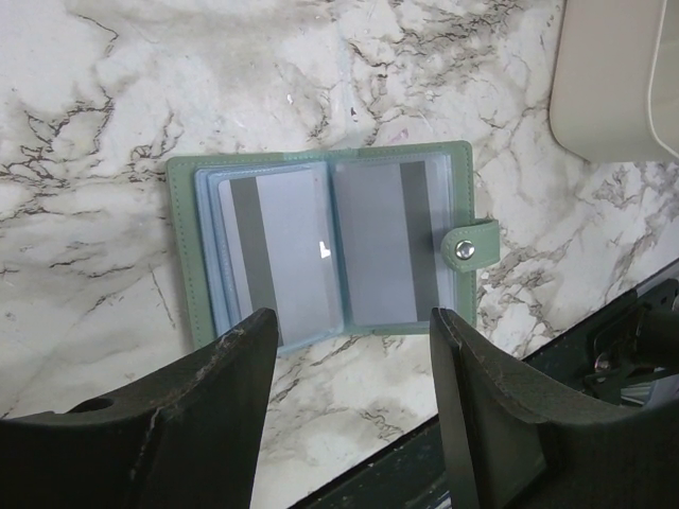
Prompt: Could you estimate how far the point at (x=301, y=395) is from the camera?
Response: 0.258 m, roughly.

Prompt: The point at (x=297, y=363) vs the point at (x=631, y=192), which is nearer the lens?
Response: The point at (x=297, y=363) is nearer the lens.

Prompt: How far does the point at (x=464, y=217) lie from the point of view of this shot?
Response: Maybe 0.232 m.

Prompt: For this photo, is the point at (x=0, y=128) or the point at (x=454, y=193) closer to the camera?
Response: The point at (x=0, y=128) is closest.

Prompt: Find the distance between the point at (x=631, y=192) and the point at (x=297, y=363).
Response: My estimate is 0.397 m.

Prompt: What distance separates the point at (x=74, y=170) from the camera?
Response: Somewhere near 0.192 m.

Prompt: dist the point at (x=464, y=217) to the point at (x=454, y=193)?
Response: Straight line: 0.014 m.

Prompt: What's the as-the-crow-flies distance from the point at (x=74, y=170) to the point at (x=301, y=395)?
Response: Roughly 0.156 m in a straight line.

